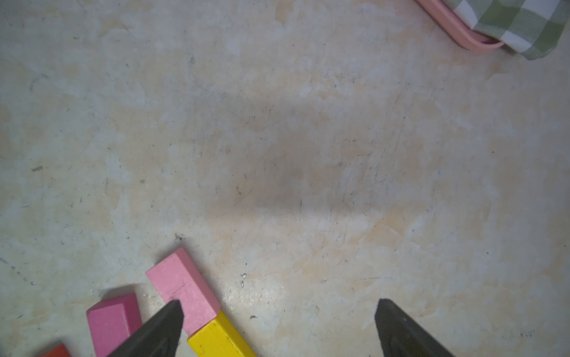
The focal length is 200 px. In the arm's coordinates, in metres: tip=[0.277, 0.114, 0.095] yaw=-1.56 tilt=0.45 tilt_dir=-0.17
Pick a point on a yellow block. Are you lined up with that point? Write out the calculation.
Yellow block: pixel (218, 341)
Spot straight below the gripper: (274, 246)
Error right in the picture ≈ -0.045 m
Error up in the picture ≈ -0.068 m
Picture right, in the arm's axes = (cos(yaw), sin(yaw)) = (cos(-1.56), sin(-1.56)) = (0.011, -1.000)
Picture up, in the arm's axes = (-sin(yaw), cos(yaw)) = (1.000, 0.011)
Move = error right × picture right + error up × picture up = -0.045 × (0.011, -1.000) + (-0.068) × (1.000, 0.011) = (-0.068, 0.044) m
New position = tip + move = (0.277, 0.114) + (-0.068, 0.044) = (0.209, 0.158) m
Distance to move = √((-0.068)² + 0.044²) = 0.081 m
Lined up (within 0.02 m)? 0.081 ≥ 0.02, so no
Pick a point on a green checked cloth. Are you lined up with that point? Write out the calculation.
Green checked cloth: pixel (501, 21)
Spot straight below the gripper: (274, 246)
Error right in the picture ≈ 0.196 m
Error up in the picture ≈ 0.185 m
Picture right, in the arm's axes = (cos(yaw), sin(yaw)) = (cos(-1.56), sin(-1.56)) = (0.011, -1.000)
Picture up, in the arm's axes = (-sin(yaw), cos(yaw)) = (1.000, 0.011)
Move = error right × picture right + error up × picture up = 0.196 × (0.011, -1.000) + 0.185 × (1.000, 0.011) = (0.187, -0.194) m
New position = tip + move = (0.277, 0.114) + (0.187, -0.194) = (0.464, -0.080) m
Distance to move = √(0.187² + (-0.194)²) = 0.269 m
Lined up (within 0.02 m)? 0.269 ≥ 0.02, so no
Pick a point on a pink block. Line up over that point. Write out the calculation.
Pink block: pixel (175, 277)
Spot straight below the gripper: (274, 246)
Error right in the picture ≈ -0.078 m
Error up in the picture ≈ -0.017 m
Picture right, in the arm's axes = (cos(yaw), sin(yaw)) = (cos(-1.56), sin(-1.56)) = (0.011, -1.000)
Picture up, in the arm's axes = (-sin(yaw), cos(yaw)) = (1.000, 0.011)
Move = error right × picture right + error up × picture up = -0.078 × (0.011, -1.000) + (-0.017) × (1.000, 0.011) = (-0.018, 0.078) m
New position = tip + move = (0.277, 0.114) + (-0.018, 0.078) = (0.259, 0.192) m
Distance to move = √((-0.018)² + 0.078²) = 0.080 m
Lined up to begin with (within 0.02 m)? 0.080 ≥ 0.02, so no
